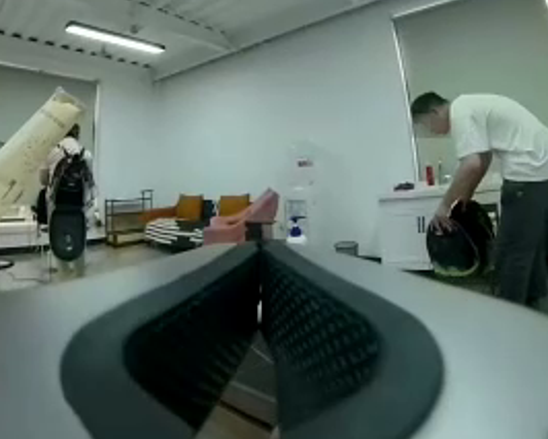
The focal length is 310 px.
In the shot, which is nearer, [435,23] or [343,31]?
[435,23]

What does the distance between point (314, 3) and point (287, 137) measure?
5.106 ft

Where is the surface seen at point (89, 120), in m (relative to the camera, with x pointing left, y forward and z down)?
(2.787, 4.108, -1.301)

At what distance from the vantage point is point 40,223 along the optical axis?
3683 mm

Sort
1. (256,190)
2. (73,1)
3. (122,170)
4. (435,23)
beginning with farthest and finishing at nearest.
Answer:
(122,170) > (256,190) > (435,23) > (73,1)

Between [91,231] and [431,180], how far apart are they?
170.96 inches

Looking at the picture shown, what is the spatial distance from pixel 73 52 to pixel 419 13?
464.3 centimetres

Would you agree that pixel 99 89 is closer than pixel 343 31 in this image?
No

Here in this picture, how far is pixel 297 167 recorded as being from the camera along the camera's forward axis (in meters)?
3.13

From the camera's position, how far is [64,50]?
3.48 meters

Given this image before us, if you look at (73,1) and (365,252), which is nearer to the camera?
(73,1)

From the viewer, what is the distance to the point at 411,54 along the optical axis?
2599 mm

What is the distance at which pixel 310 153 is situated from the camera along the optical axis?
313.5cm

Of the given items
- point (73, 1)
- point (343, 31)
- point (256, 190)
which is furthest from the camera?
point (256, 190)

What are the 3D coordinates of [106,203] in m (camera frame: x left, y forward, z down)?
(2.388, 4.265, -0.112)

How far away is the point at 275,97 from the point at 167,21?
1.54m

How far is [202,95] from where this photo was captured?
4.16 m

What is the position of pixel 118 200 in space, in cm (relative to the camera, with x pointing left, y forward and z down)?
(222.6, 432.7, -15.9)

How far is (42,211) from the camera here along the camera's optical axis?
12.282 feet

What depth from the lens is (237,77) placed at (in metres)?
3.76

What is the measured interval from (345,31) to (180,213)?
321.3cm

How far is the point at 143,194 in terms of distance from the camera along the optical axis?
4.86 m

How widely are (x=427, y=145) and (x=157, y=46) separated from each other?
3.05m
